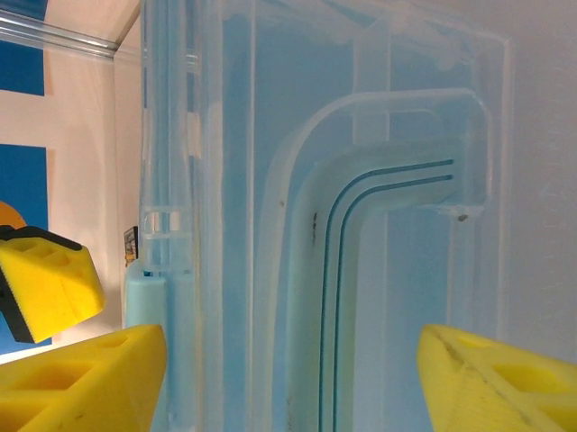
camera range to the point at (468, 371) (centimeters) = 6.9
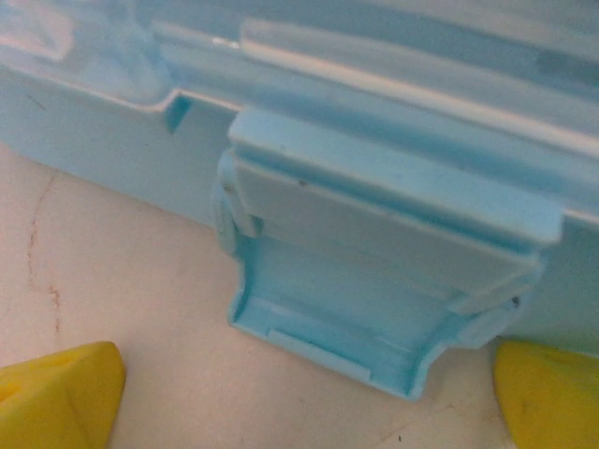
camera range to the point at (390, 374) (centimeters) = 8.7
